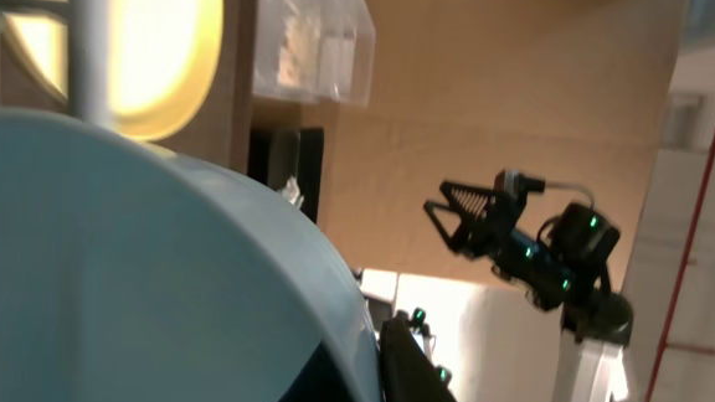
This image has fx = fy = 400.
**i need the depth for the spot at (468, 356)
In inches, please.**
86.2

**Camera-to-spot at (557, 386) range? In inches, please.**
20.2

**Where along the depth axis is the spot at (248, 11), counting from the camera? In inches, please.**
16.4

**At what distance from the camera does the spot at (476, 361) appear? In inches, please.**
86.2

